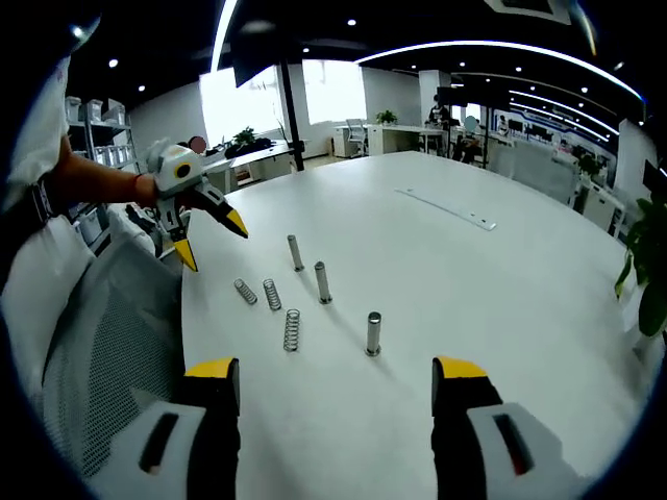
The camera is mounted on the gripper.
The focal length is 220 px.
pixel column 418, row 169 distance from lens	0.78 meters
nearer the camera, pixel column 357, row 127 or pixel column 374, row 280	pixel column 374, row 280
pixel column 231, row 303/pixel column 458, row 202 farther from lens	pixel column 458, row 202
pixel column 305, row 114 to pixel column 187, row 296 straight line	5.05 meters
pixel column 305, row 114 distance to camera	4.10 meters
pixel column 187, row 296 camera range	0.31 meters
